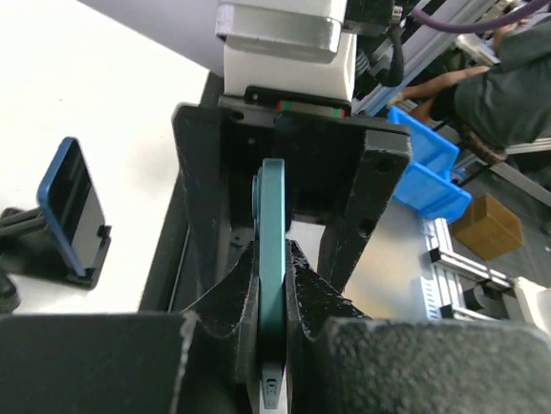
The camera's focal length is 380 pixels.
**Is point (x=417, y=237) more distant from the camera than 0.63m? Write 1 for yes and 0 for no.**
1

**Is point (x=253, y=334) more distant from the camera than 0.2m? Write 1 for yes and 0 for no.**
0

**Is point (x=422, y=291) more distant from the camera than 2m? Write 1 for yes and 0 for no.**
0

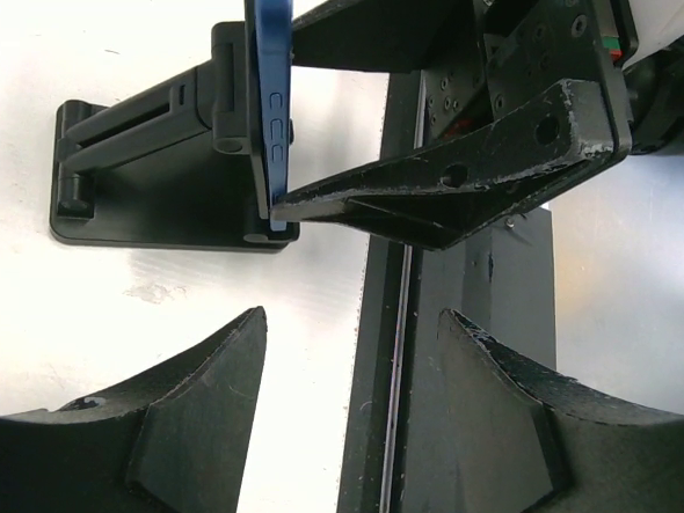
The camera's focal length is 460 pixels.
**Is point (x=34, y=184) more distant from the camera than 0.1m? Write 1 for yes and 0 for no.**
1

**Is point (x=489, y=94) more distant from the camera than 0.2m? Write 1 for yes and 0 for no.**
0

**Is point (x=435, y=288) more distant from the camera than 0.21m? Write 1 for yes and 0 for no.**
1

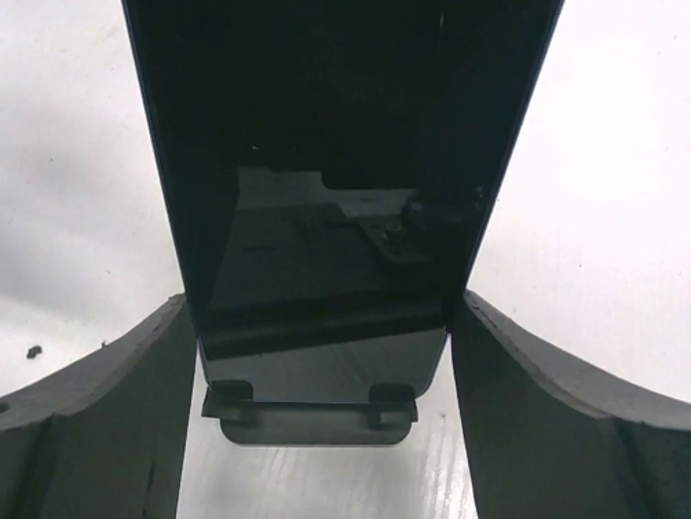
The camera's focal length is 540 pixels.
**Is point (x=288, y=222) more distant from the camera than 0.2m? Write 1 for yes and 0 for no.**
0

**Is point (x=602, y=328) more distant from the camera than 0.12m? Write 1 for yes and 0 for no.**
1

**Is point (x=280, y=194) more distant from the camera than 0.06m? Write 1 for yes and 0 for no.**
1

